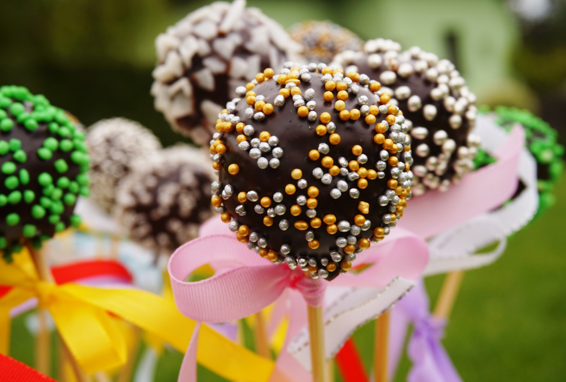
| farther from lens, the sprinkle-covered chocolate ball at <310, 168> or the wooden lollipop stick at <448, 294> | The wooden lollipop stick. |
